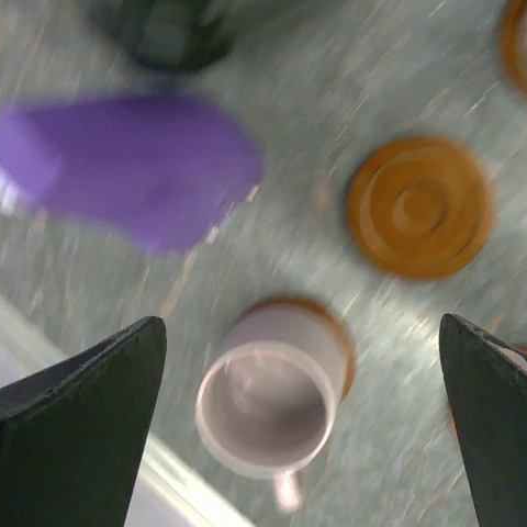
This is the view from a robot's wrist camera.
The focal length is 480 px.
The horizontal offset in the image from the tool tip to the white cup at 277,379 is 0.9in left.
Projected onto the approach axis, the distance from the fingertips to the white cup at 277,379 comes to 4.0in.
